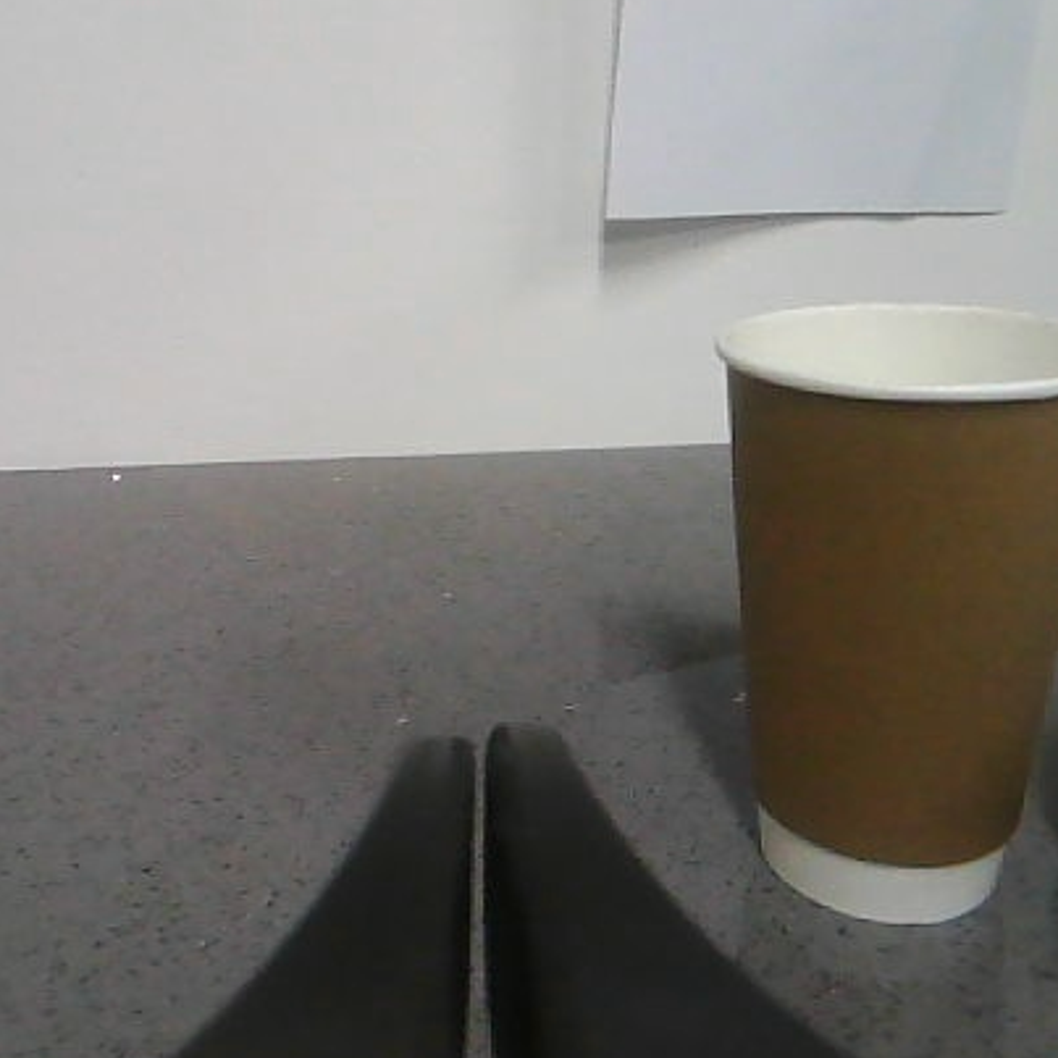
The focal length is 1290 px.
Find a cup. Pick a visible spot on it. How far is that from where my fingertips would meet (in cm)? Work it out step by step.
Where the fingertips would meet: at (482, 807), depth ≈ 12.0 cm
Cup: at (914, 442), depth ≈ 25.7 cm
Ahead = object depth - fingertip depth = 25.7 - 12.0 = 13.7 cm
Right of the fingertips ≈ 8.5 cm
Down from the fingertips ≈ -3.8 cm
Straight-line distance = sqrt(ahead^2 + right^2 + down^2) = sqrt(13.7^2 + 8.5^2 + (-3.8)^2) = 16.6 cm
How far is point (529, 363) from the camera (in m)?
0.639
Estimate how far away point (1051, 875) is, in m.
0.301
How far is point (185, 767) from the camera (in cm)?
34.5
